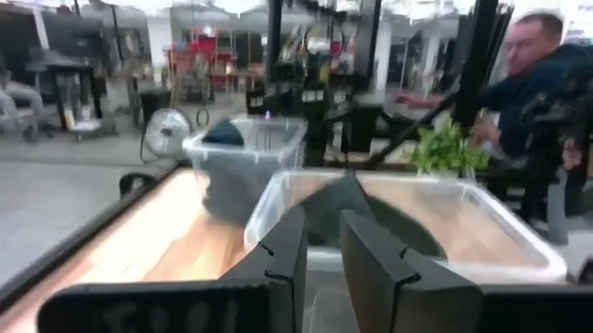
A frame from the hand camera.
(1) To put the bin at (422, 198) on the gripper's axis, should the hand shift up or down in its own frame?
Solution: Shift down.
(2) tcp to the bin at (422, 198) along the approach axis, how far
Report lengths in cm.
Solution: Looks like 26.4cm.
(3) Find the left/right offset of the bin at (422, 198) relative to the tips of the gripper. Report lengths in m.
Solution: For the bin at (422, 198): 0.153m to the right.
